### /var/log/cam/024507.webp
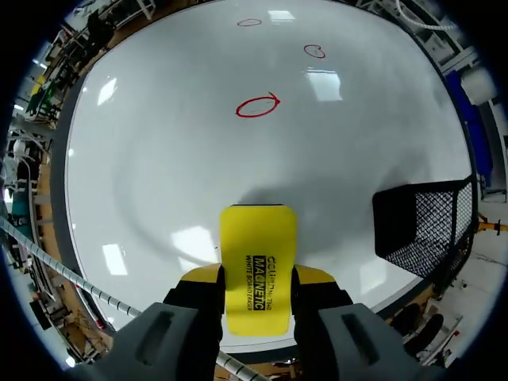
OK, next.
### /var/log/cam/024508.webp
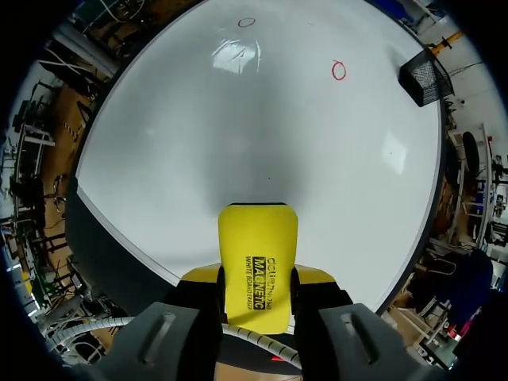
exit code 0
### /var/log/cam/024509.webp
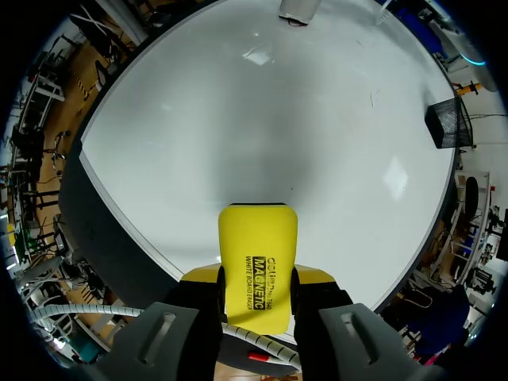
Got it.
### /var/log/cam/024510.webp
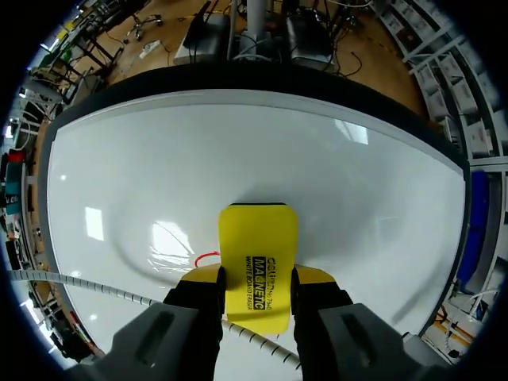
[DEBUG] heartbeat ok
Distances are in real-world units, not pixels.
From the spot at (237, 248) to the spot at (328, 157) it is 10.4 cm.
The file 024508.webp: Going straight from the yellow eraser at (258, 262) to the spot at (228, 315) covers 5.2 cm.
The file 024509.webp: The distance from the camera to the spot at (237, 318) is 9.8 cm.
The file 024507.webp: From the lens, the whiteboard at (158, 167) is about 14.4 cm away.
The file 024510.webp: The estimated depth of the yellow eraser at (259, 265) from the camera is 9.7 cm.
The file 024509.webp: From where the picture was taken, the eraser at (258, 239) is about 9.9 cm away.
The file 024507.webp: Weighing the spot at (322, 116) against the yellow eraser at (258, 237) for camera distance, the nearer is the yellow eraser at (258, 237).
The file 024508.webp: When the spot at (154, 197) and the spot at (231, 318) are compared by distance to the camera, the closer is the spot at (231, 318).
